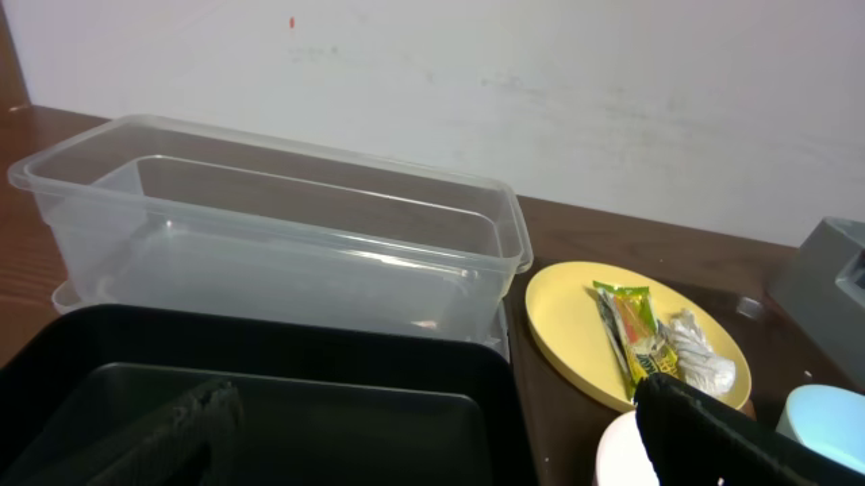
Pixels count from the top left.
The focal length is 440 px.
How far must the fingertips go to be at the blue bowl at pixel <821, 423> in centimetres? Round it. Format: JSON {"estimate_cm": 36}
What distance along the pointing axis separates the jaws from the round yellow plate at pixel <565, 324> in centimetres? Round it. Format: JSON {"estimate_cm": 24}
Align with the round yellow plate at pixel <565, 324>: left or right? Format: JSON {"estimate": "right"}
